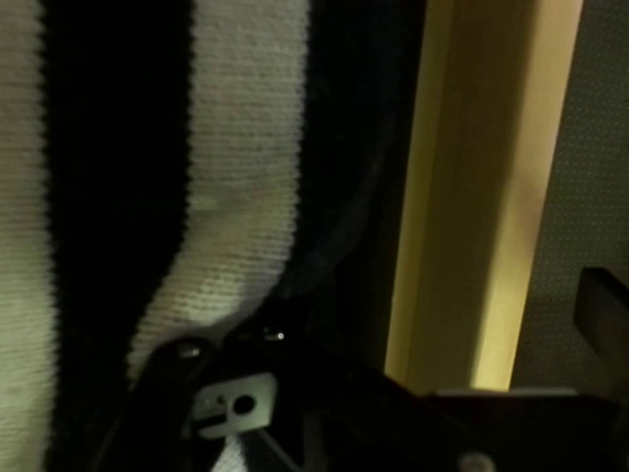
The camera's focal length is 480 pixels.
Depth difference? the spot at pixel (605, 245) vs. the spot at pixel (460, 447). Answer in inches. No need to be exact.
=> Something like 42 inches.
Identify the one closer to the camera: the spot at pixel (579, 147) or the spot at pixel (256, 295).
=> Should be the spot at pixel (256, 295).
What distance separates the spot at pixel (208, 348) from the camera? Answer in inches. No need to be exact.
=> The depth is 4 inches.
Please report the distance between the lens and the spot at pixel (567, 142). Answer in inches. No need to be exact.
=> Somewhere near 40 inches.
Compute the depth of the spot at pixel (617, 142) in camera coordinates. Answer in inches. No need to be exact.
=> The camera is 42 inches from the spot at pixel (617, 142).
